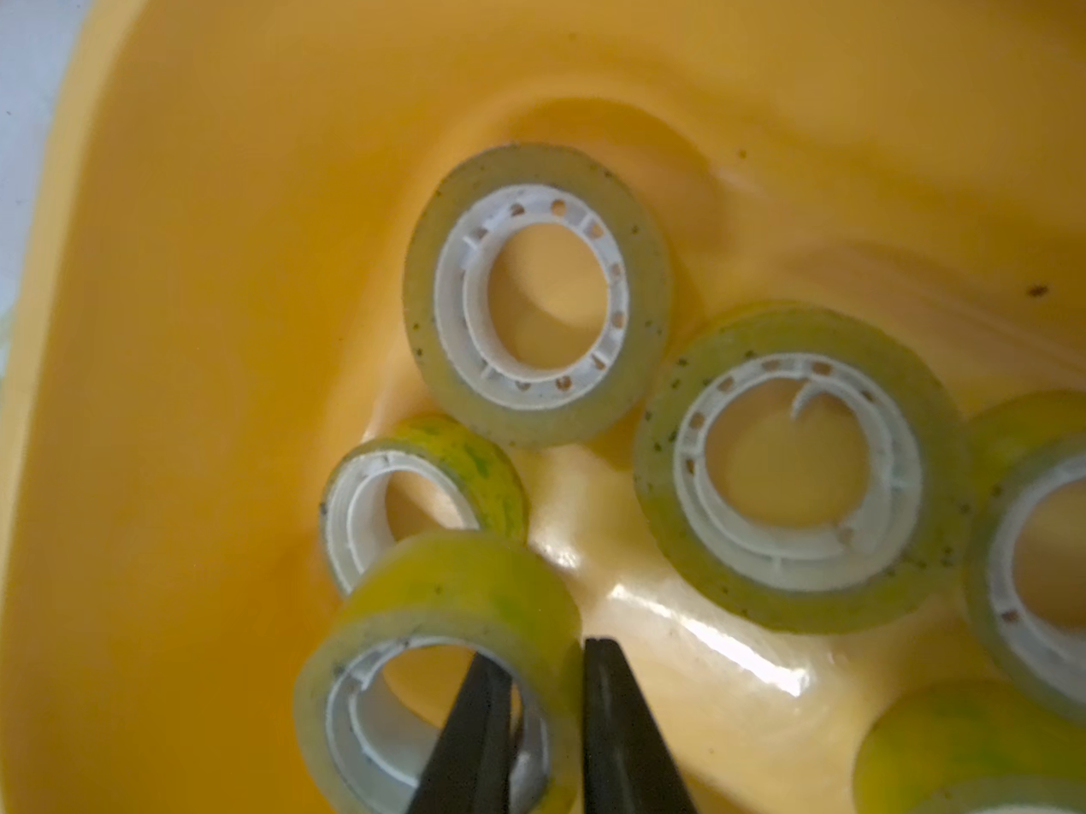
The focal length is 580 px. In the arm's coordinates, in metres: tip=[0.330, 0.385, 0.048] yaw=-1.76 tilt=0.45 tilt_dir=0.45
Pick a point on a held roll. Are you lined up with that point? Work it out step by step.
Held roll: at (438, 598)
Going straight down, the gripper lands at: (543, 677)
Gap right in the image ≈ -0.012 m
Gap up in the image ≈ 0.019 m
Image right, in the arm's axes = (cos(yaw), sin(yaw)) = (cos(-1.76), sin(-1.76)) = (-0.188, -0.982)
Image up, in the arm's axes = (-sin(yaw), cos(yaw)) = (0.982, -0.188)
Move = gap right · image right + gap up · image up = -0.012 · (-0.188, -0.982) + 0.019 · (0.982, -0.188) = (0.021, 0.008) m
Goal = tip + move = (0.330, 0.385) + (0.021, 0.008) = (0.351, 0.393) m
Length of the move = √(0.021² + 0.008²) = 0.022 m
Lined up (within 0.02 m)? 0.022 ≥ 0.02, so no
